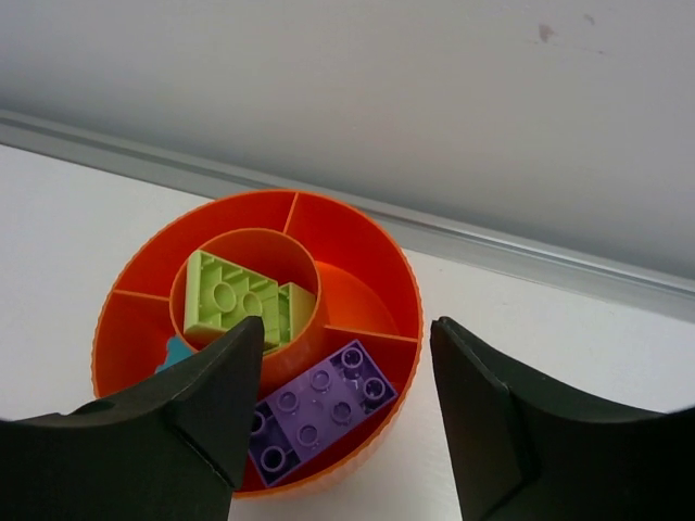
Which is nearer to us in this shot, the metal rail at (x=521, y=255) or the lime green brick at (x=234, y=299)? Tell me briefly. It's the lime green brick.
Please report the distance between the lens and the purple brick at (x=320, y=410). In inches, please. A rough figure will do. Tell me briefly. About 7 in from the camera.
